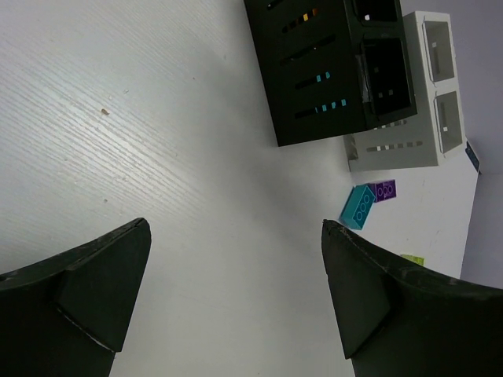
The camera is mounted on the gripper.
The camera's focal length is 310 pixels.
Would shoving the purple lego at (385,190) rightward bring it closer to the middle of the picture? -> no
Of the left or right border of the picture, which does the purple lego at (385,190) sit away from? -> left
